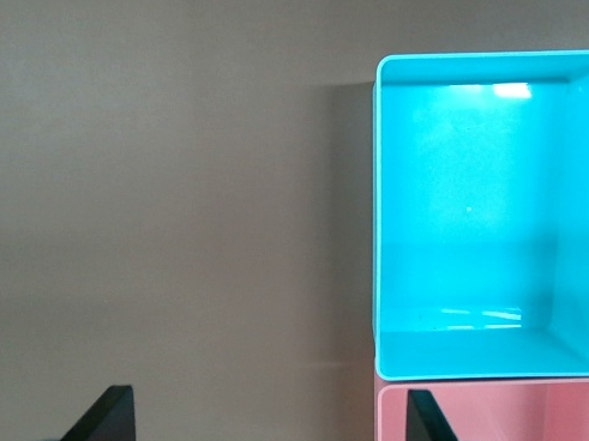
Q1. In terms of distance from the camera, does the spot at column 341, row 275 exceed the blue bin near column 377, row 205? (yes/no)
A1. Yes.

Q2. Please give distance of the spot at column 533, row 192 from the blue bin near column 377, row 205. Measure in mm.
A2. Approximately 213 mm.

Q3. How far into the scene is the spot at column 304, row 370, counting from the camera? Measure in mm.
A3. Approximately 577 mm.

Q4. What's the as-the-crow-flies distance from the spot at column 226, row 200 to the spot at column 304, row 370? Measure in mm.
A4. Approximately 233 mm.

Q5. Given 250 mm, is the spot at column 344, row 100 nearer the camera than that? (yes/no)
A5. No.

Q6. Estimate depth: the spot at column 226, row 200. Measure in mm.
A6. Approximately 547 mm.

